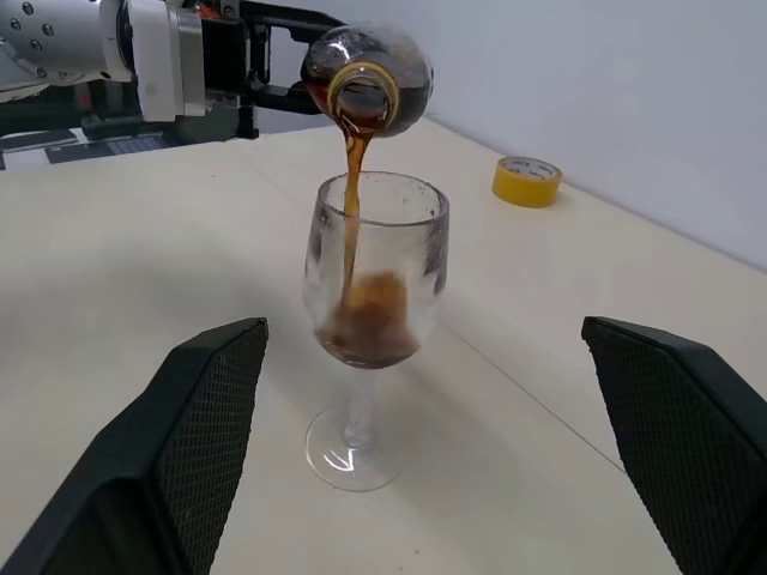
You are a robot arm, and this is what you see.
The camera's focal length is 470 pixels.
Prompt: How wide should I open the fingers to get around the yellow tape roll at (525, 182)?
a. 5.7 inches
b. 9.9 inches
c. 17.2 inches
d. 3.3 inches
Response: d.

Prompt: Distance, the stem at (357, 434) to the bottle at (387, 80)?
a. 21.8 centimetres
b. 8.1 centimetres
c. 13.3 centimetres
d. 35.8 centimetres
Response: a.

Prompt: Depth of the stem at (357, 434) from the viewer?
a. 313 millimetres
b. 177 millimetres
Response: a.

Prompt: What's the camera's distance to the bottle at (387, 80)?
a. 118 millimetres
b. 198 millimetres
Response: b.

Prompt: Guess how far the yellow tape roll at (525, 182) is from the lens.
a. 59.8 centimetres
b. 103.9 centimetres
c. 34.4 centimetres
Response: a.

